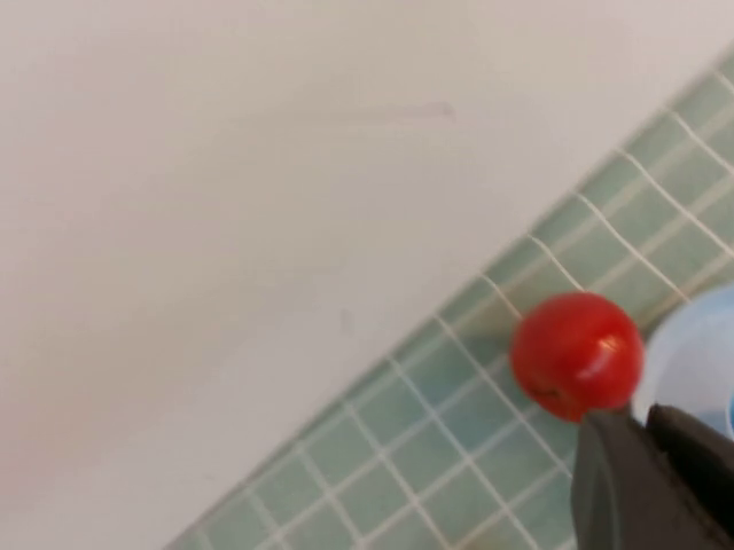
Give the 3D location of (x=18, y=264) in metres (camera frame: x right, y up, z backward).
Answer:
(-0.167, 0.008, -0.335)

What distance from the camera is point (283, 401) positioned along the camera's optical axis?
1.827ft

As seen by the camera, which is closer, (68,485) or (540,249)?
(68,485)

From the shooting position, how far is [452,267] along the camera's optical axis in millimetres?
574

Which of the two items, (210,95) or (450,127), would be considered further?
(450,127)

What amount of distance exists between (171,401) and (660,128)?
437 mm

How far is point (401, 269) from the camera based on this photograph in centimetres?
52.7

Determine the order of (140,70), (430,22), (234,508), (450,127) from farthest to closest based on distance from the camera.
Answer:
(234,508) → (450,127) → (430,22) → (140,70)

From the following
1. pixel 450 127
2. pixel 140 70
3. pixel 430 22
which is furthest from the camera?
pixel 450 127

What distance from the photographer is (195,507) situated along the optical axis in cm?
55.5

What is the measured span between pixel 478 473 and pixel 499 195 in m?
0.210

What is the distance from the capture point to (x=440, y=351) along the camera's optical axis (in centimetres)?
55.4

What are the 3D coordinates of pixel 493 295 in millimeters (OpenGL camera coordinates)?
(99, -11, -561)

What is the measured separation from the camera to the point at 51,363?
0.379m

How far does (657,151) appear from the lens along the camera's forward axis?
569mm

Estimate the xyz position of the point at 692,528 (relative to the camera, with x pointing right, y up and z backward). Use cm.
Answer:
(3.5, -2.7, -7.7)

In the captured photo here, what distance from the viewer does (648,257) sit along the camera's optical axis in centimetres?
53.7

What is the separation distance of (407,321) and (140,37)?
328 millimetres

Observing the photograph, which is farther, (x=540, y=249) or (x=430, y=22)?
(x=540, y=249)

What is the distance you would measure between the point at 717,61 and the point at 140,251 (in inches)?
19.46

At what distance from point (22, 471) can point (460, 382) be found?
305 mm

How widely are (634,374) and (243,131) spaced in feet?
0.930

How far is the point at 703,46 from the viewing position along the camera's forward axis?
565mm
